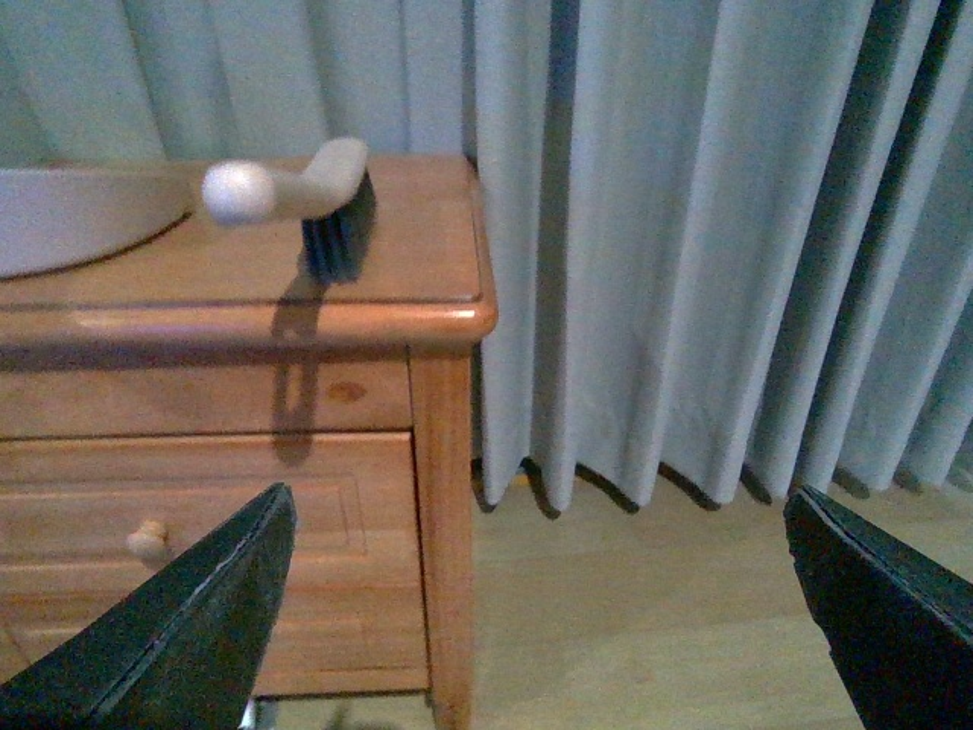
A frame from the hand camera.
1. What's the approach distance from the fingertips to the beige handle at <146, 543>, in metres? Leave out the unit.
0.22
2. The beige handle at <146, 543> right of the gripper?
No.
